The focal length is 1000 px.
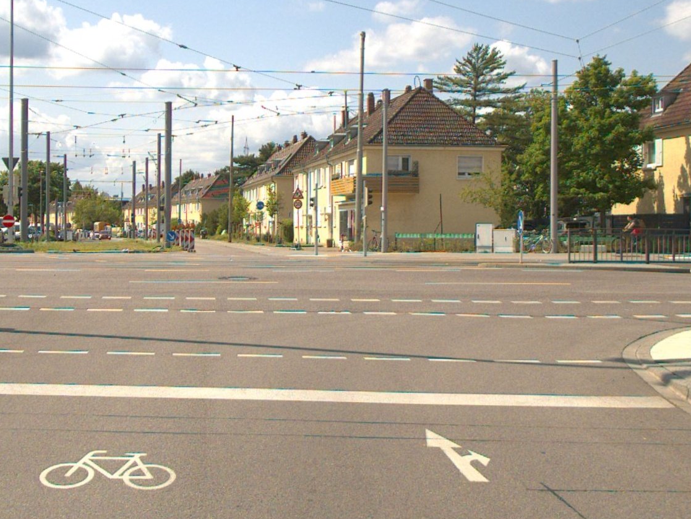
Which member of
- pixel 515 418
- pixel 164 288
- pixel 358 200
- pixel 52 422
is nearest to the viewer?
pixel 52 422

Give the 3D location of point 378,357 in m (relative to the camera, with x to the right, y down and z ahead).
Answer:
(0.35, 1.02, 11.07)

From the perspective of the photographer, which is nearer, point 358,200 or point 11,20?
point 11,20

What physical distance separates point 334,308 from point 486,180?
3796 centimetres

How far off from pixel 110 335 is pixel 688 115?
4454cm

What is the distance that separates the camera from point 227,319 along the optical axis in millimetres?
14071

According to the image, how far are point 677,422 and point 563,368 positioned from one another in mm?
2686

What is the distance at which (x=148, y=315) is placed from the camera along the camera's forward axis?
14.2 metres

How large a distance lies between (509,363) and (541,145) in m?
41.8

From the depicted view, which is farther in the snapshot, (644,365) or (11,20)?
(11,20)

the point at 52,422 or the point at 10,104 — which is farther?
the point at 10,104

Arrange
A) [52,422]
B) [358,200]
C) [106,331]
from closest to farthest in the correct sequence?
[52,422] < [106,331] < [358,200]

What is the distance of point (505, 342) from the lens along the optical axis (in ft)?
41.6

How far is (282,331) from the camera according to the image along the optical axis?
12.9m

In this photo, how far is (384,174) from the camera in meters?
53.7

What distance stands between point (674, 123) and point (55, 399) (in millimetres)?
48163

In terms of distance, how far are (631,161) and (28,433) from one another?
155 feet

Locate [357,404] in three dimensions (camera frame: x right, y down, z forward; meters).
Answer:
(0.09, 1.13, 8.29)

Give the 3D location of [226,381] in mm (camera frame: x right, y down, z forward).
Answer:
(-1097, 1064, 9167)

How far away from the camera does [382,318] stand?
576 inches

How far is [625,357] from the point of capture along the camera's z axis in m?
11.6

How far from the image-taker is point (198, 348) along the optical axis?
11239 millimetres

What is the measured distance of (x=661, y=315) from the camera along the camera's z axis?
52.3ft
